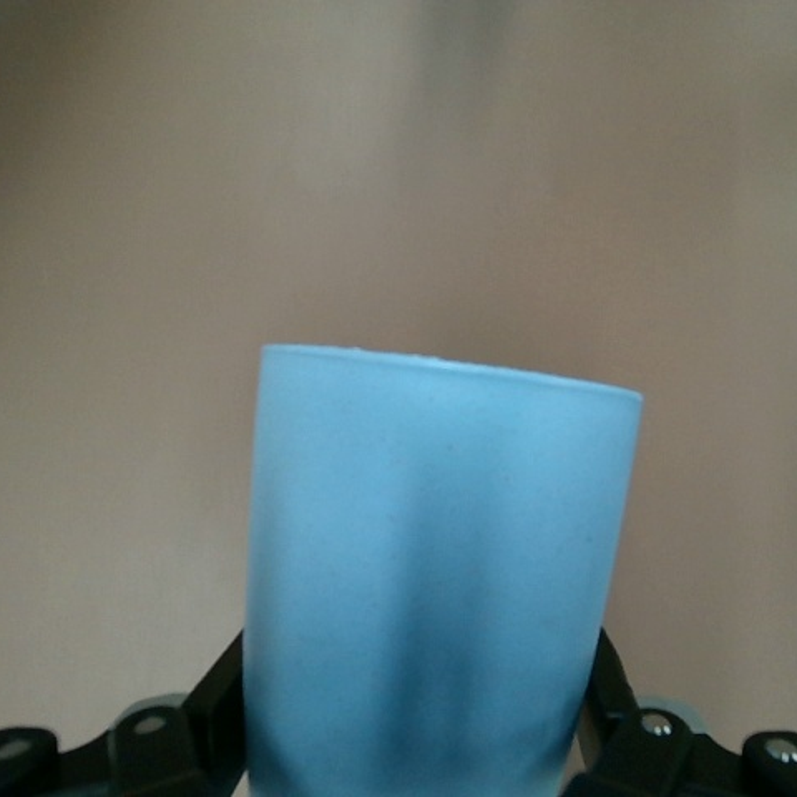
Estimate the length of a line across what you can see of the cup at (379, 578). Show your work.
Physical size: about 6.4 cm
Edges: (249, 567), (604, 599)
Apparent size = sqrt((604 - 249)^2 + (599 - 567)^2) = 356 px
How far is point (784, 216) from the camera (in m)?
0.631
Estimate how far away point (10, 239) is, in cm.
46.9
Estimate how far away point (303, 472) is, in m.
0.102
